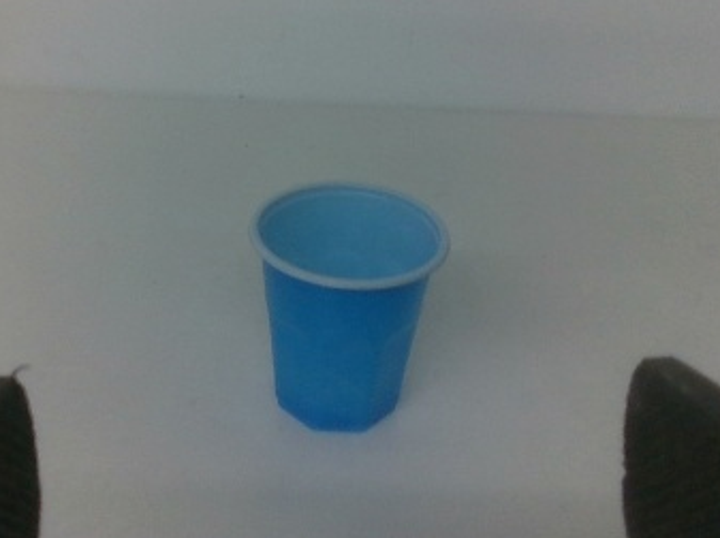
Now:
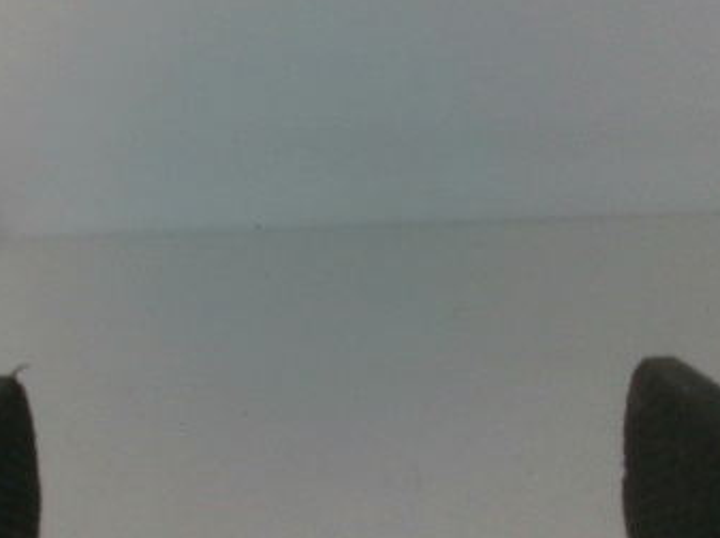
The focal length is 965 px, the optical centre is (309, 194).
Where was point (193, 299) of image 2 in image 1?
[170, 162]
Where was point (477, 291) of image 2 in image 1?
[459, 177]
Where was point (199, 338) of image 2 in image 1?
[175, 200]
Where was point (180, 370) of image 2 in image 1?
[154, 230]
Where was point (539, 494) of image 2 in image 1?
[507, 375]
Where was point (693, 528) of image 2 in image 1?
on the gripper
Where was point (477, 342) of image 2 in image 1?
[456, 226]
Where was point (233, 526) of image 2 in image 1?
[201, 383]
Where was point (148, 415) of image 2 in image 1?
[120, 271]
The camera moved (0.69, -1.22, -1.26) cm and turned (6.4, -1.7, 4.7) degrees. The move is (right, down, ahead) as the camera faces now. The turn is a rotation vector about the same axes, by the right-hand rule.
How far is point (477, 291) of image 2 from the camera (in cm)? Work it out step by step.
Same point in image 1: (459, 177)
Lens distortion: small
With the camera's turn undone = (459, 177) rotated by (-6.4, 1.7, -4.7) degrees = (492, 272)
Shift in y = 272 - 291 = -19 px
Pixels from centre = 272 - 194 = 78 px
Depth = (focal length * move down - pixels from centre * move ahead) / shift = (965 * (-1.22) - 78 * (-1.26)) / (-19) = (-1177.3 - (-98.28)) / (-19) = -1079.02 / (-19) = 56.8 cm
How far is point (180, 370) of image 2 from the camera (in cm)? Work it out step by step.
Same point in image 1: (154, 230)
Lens distortion: small
With the camera's turn undone = (154, 230) rotated by (-6.4, 1.7, -4.7) degrees = (190, 350)
Shift in y = 350 - 370 = -20 px
Pixels from centre = 350 - 194 = 156 px
Depth = (focal length * move down - pixels from centre * move ahead) / shift = (965 * (-1.22) - 156 * (-1.26)) / (-20) = (-1177.3 - (-196.56)) / (-20) = -980.74 / (-20) = 49.0 cm
